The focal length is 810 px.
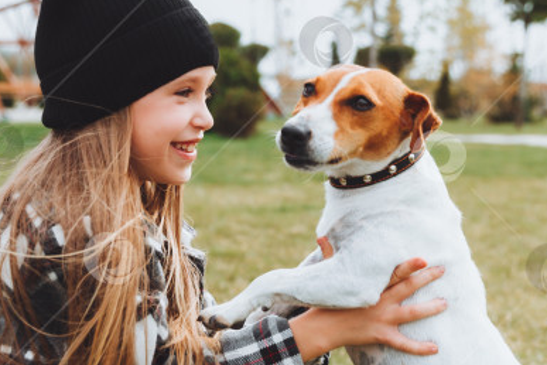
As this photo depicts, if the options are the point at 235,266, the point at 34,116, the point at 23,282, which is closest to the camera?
the point at 23,282

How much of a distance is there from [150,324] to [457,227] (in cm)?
77

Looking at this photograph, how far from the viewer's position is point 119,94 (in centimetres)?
187

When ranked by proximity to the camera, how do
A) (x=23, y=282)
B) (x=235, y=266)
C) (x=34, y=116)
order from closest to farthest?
1. (x=23, y=282)
2. (x=34, y=116)
3. (x=235, y=266)

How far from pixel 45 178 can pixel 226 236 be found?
4.84m

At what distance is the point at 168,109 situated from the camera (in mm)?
1937

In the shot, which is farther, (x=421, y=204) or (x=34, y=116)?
(x=34, y=116)

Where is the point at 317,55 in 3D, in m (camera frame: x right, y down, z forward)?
(0.13, -0.37, 2.40)

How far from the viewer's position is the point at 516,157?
48.3 ft

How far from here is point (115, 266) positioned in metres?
1.76

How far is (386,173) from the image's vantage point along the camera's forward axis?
195 cm

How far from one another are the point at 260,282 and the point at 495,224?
6783 millimetres

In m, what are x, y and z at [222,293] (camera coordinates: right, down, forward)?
(-0.32, 0.69, 5.00)

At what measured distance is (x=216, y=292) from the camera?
503 centimetres

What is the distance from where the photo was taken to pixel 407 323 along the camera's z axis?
1870 millimetres

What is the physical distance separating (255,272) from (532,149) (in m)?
12.6

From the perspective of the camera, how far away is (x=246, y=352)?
188 centimetres

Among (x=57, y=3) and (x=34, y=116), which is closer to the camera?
(x=57, y=3)

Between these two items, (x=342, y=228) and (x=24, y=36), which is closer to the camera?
(x=342, y=228)

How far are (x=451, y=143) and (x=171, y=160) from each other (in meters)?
0.92

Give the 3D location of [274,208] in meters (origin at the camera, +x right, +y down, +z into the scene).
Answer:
(0.01, 0.26, 8.23)

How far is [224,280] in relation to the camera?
528cm

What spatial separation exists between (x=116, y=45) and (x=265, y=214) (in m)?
6.06
